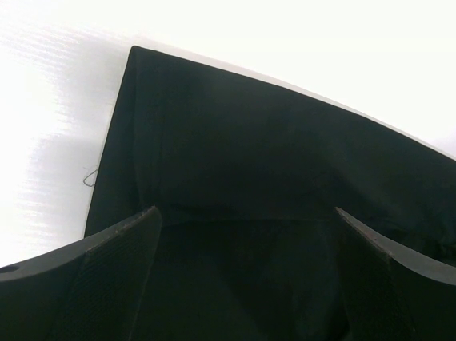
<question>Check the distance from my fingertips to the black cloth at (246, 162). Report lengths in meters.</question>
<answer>0.096</answer>
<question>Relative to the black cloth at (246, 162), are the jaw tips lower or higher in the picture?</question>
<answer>lower</answer>
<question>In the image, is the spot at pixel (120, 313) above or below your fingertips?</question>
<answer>below</answer>
